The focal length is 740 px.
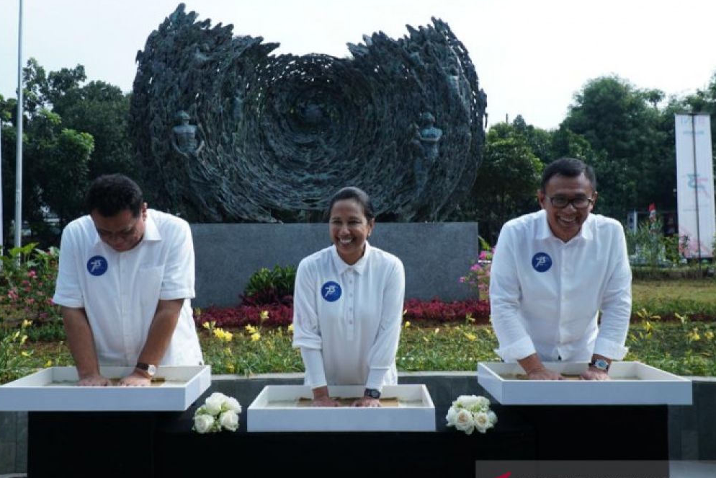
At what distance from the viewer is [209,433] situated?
101 inches

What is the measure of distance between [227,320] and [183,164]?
10.4 ft

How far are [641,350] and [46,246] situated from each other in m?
29.4

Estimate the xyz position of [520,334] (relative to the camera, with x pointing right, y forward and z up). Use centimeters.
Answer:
(66, 304, -39)

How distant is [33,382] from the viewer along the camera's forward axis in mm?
2765

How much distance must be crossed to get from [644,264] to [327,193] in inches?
467

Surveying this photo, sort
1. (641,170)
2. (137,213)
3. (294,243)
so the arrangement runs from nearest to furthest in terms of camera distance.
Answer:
(137,213) < (294,243) < (641,170)

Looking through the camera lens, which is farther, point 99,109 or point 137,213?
point 99,109

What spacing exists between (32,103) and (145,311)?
3526cm

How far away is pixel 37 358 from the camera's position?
6865 millimetres

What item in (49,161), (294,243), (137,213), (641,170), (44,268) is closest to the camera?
(137,213)

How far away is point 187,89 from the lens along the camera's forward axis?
37.6ft

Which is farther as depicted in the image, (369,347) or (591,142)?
(591,142)

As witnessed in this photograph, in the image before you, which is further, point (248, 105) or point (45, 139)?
point (45, 139)

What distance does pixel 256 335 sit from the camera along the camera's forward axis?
259 inches

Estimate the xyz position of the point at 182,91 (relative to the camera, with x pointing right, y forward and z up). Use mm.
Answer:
(-2723, 11380, 2292)

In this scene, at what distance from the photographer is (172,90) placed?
11369mm

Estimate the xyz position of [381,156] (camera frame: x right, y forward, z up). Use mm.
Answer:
(392, 12408, 1393)

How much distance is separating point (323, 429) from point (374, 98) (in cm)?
1051

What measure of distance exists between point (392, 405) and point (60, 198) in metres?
31.6

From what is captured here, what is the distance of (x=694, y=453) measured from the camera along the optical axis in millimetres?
5233

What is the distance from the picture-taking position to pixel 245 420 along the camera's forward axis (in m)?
2.68

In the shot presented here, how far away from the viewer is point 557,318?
3295 mm
